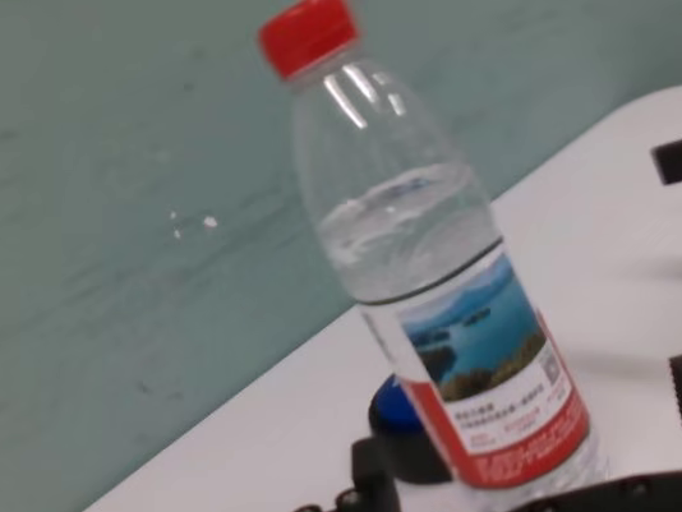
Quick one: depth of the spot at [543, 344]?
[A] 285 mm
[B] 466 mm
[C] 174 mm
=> A
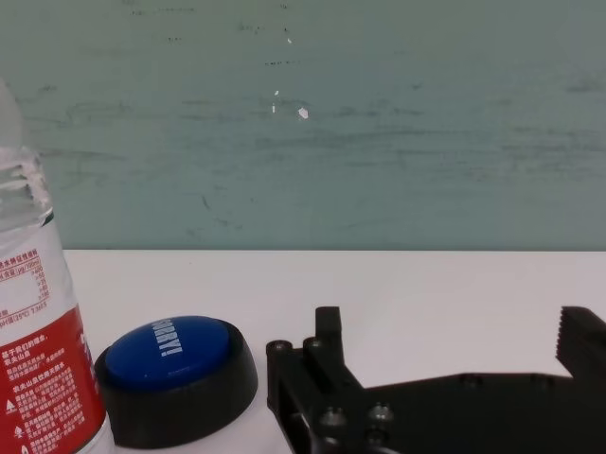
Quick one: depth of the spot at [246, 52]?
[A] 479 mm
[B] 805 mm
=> A
